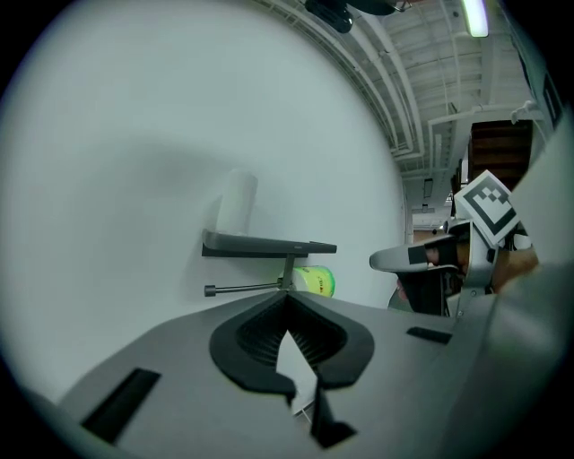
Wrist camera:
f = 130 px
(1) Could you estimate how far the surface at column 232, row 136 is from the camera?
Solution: 24.7 cm
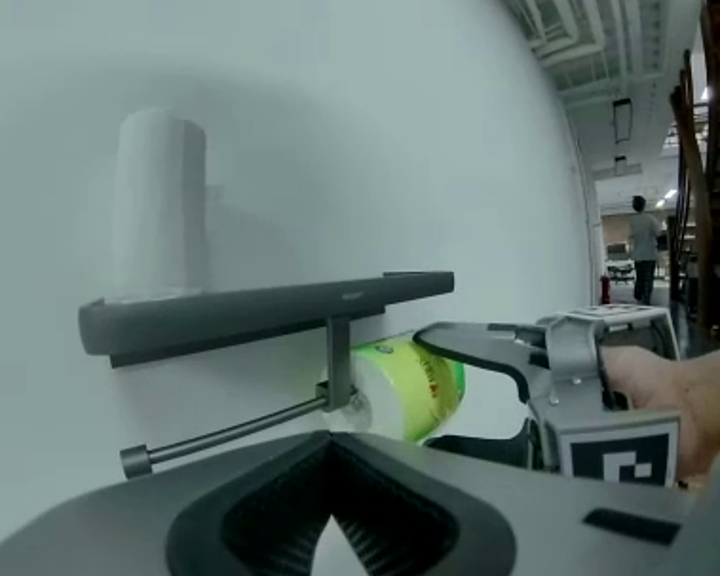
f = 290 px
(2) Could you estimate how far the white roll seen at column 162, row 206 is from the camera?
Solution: 12.0 cm
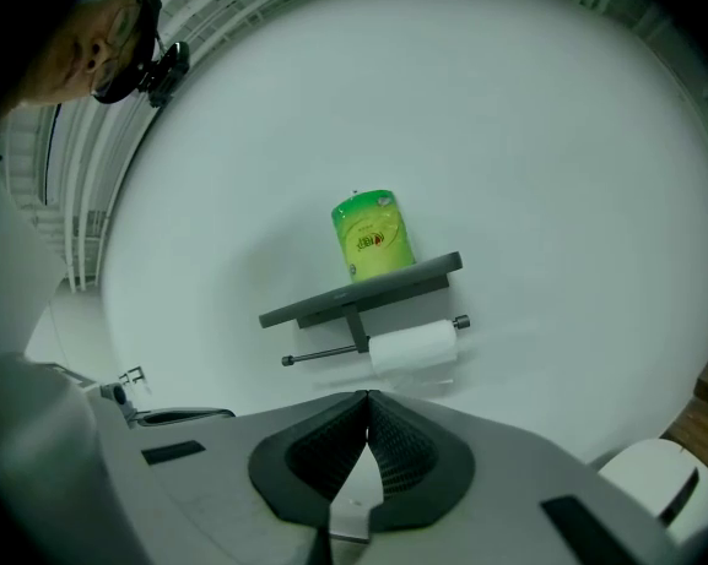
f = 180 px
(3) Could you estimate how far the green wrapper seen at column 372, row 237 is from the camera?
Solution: 21.2 cm
